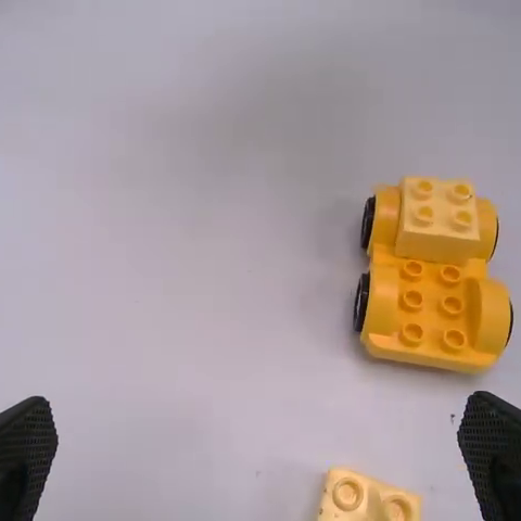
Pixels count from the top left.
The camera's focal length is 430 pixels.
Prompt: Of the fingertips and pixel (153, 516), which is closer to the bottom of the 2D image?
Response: Pixel (153, 516) is closer to the bottom edge than the fingertips.

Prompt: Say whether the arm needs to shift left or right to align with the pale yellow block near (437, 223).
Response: The pale yellow block near (437, 223) is positioned to the gripper's right.

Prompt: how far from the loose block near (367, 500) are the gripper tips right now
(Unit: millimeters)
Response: The Euclidean distance from the gripper fingertips to the loose block near (367, 500) is 73 mm.

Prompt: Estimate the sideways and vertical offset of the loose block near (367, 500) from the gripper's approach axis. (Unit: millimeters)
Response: In gripper coordinates, pointing the fingers straight at the loose block near (367, 500) calls for a shift of 36 mm to the right and 60 mm down.

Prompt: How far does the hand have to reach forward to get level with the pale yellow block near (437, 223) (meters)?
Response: For the fingertips to be even with the pale yellow block near (437, 223), the arm must advance 0.102 m.

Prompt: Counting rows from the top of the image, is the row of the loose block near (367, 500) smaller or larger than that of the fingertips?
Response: The row number is larger for the loose block near (367, 500).

